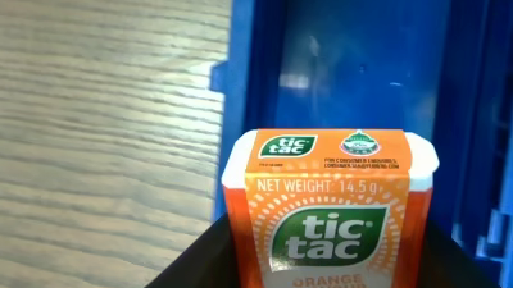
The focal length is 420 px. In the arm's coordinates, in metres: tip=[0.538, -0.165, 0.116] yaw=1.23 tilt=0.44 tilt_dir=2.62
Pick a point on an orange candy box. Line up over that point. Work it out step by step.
Orange candy box: pixel (331, 216)
Where the gripper would land: (320, 236)
Error right in the picture ~ 0.002 m
Error up in the picture ~ 0.012 m
Picture right, in the arm's axes = (cos(yaw), sin(yaw)) = (cos(1.23), sin(1.23)) = (0.334, 0.942)
Picture up, in the arm's axes = (-sin(yaw), cos(yaw)) = (-0.942, 0.334)
Move = error right * picture right + error up * picture up = 0.002 * (0.334, 0.942) + 0.012 * (-0.942, 0.334) = (-0.011, 0.006) m
Goal = tip + move = (0.538, -0.165) + (-0.011, 0.006) = (0.527, -0.159) m
Length of the move = sqrt((-0.011)**2 + 0.006**2) = 0.013 m
Lined up to begin with (within 0.02 m)? 0.013 < 0.02, so yes
